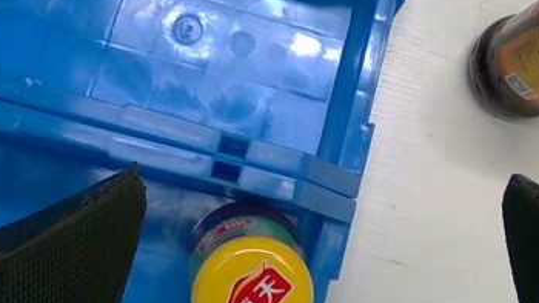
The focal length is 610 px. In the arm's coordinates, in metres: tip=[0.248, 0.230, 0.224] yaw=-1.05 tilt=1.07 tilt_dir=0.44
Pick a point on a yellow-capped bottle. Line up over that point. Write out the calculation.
Yellow-capped bottle: at (251, 282)
Where the gripper would land: (291, 203)
Offset right in the image ≈ -0.016 m
Offset up in the image ≈ -0.024 m
Image right, in the arm's axes = (cos(yaw), sin(yaw)) = (cos(-1.05), sin(-1.05)) = (0.498, -0.867)
Image up, in the arm's axes = (-sin(yaw), cos(yaw)) = (0.867, 0.498)
Move = offset right × image right + offset up × image up = -0.016 × (0.498, -0.867) + (-0.024) × (0.867, 0.498) = (-0.029, 0.002) m
New position = tip + move = (0.248, 0.230) + (-0.029, 0.002) = (0.219, 0.232) m
Length of the move = √((-0.029)² + 0.002²) = 0.029 m
Lined up before moving (within 0.02 m)? 0.029 ≥ 0.02, so no
